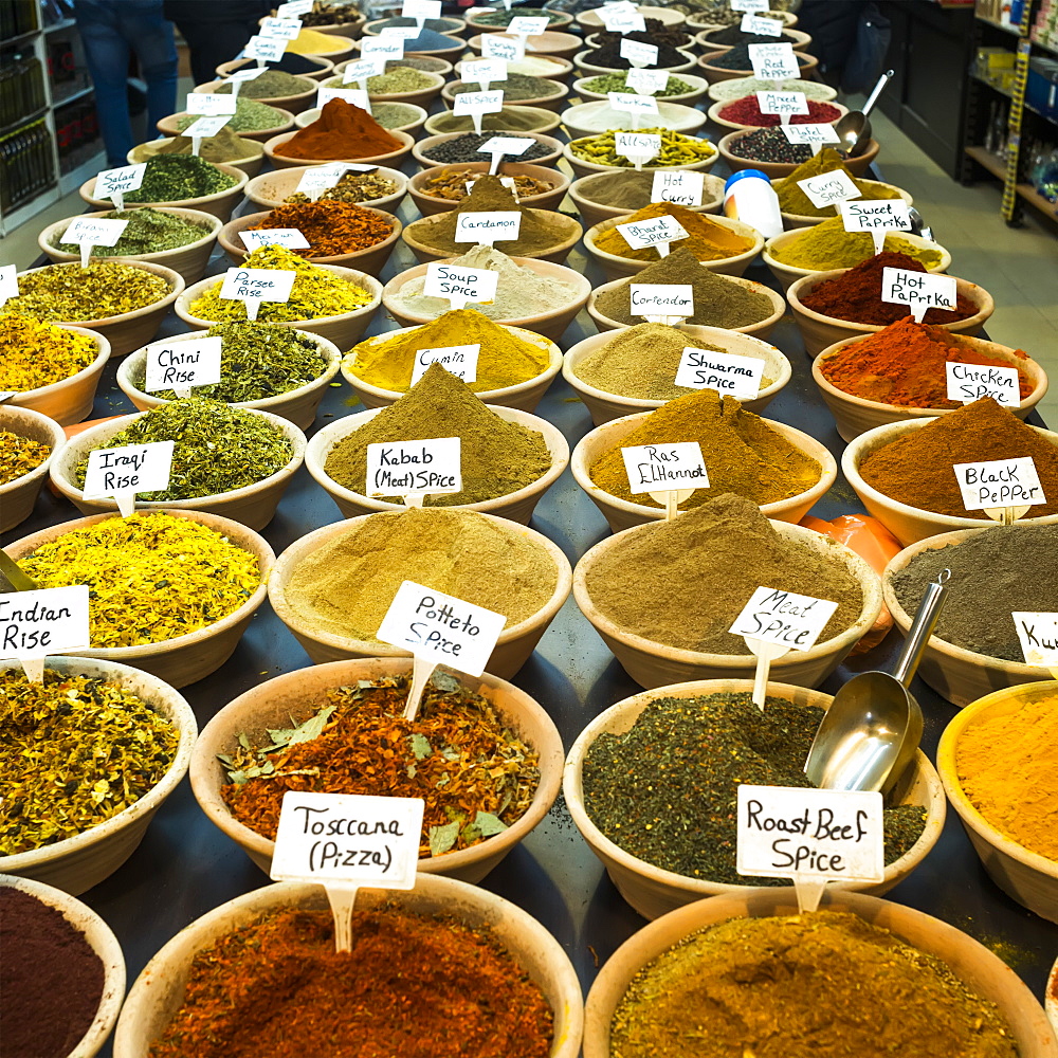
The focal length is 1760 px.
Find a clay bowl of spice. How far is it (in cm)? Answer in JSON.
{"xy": [696, 857], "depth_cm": 131.4}
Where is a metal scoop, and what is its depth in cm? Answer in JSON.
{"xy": [876, 717], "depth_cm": 142.1}
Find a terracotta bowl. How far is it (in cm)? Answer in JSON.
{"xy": [689, 889], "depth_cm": 128.8}
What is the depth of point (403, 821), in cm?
126.4
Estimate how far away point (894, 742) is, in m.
1.412
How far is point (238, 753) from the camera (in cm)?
144.5
